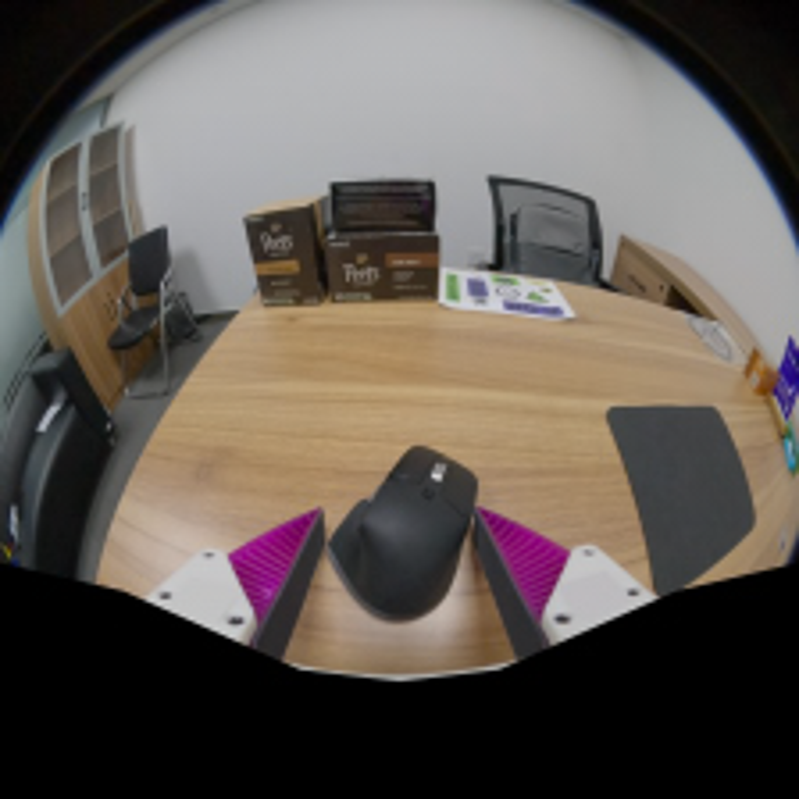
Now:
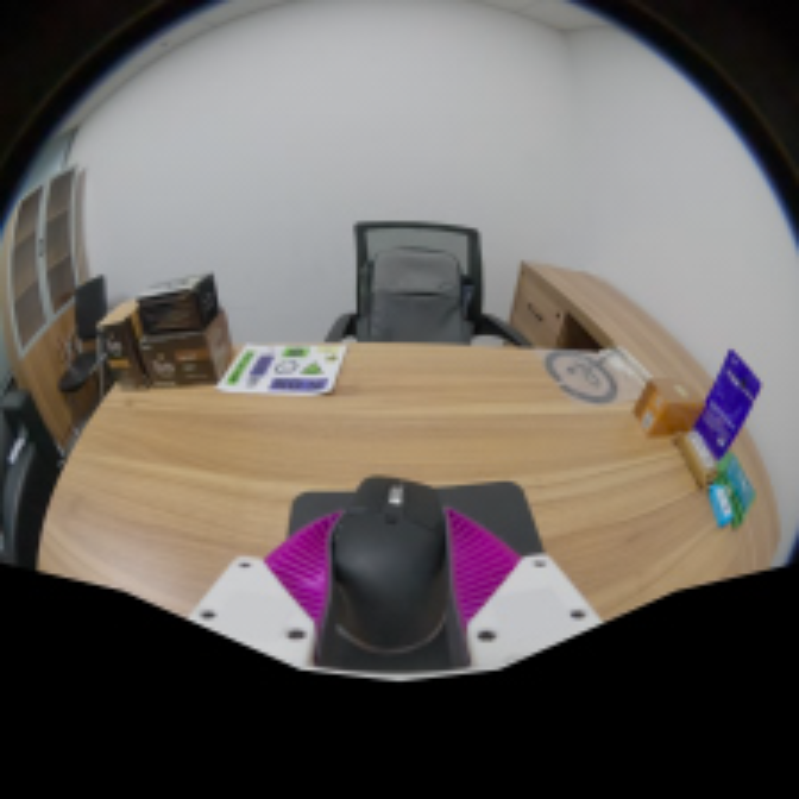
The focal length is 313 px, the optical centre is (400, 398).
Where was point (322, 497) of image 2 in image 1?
[627, 411]
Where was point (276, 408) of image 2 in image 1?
[527, 328]
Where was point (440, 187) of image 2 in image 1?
[539, 156]
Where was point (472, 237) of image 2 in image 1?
[590, 205]
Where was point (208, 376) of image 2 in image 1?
[428, 288]
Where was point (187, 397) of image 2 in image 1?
[397, 312]
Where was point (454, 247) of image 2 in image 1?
[577, 212]
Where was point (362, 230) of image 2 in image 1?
[495, 183]
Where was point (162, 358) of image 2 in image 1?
[362, 261]
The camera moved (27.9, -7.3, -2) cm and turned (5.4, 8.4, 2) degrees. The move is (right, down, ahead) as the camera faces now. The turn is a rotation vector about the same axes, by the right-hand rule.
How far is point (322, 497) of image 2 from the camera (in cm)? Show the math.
Match in image 1: (627, 411)
Lens distortion: too large to triangulate
Depth ≈ 31.1 cm
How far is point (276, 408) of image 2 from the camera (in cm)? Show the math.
Match in image 1: (527, 328)
Lens distortion: too large to triangulate
Depth ≈ 41.6 cm
